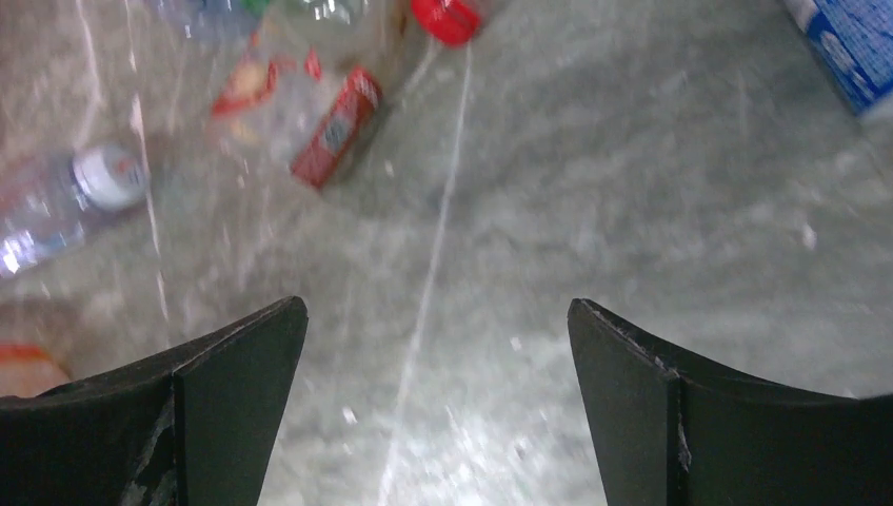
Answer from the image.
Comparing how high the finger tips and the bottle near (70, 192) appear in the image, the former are lower.
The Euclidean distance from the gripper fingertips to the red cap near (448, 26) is 13.4 cm.
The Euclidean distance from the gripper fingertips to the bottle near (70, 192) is 23.3 cm.
